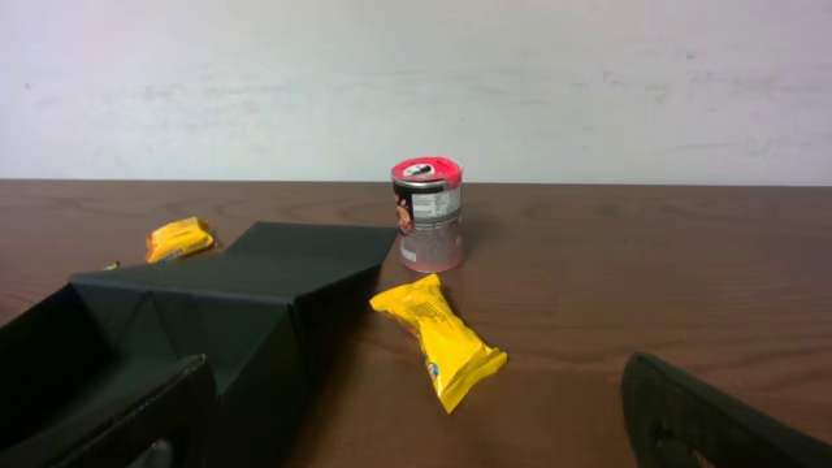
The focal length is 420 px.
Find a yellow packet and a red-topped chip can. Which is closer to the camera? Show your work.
Yellow packet: at (460, 362), depth ≈ 29.4 cm
Red-topped chip can: at (425, 176), depth ≈ 39.9 cm
Comparison: 29.4 < 39.9
Closer to the camera: yellow packet
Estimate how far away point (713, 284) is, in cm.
37.8
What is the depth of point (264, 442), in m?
0.247
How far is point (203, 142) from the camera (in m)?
0.733
